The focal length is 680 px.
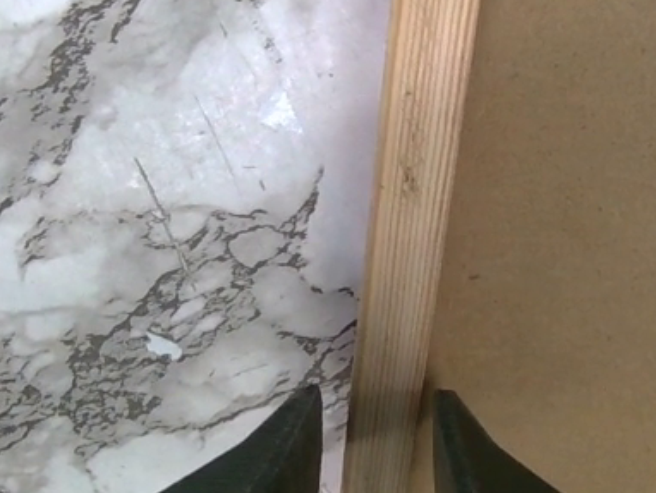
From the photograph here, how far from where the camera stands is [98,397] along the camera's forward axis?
173 mm

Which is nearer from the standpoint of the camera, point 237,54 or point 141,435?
point 237,54

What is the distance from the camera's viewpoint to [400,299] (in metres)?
0.141

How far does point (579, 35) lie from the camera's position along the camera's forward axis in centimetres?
12.7

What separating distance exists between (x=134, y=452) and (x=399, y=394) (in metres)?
0.075

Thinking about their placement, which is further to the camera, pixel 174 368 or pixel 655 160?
pixel 174 368

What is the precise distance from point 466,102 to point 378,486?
8.7cm

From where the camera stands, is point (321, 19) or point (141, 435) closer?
point (321, 19)

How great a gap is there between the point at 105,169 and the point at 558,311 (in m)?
0.103

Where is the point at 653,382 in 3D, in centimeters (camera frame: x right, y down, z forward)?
(7.4, 3.0, 14.3)

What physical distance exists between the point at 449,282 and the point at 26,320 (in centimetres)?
10.1

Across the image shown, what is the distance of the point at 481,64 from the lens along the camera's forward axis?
130 millimetres

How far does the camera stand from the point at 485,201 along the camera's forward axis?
137mm

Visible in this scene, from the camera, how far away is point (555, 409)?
5.81 inches

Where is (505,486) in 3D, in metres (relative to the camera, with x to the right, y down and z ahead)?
(0.024, 0.032, 0.085)

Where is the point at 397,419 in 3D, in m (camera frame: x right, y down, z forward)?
(0.016, 0.039, 0.148)

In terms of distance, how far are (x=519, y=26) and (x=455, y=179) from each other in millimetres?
31

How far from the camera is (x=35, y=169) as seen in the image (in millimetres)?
157

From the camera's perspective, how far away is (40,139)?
0.155 metres

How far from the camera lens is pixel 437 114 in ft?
0.429

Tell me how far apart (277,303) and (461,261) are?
4.5 centimetres
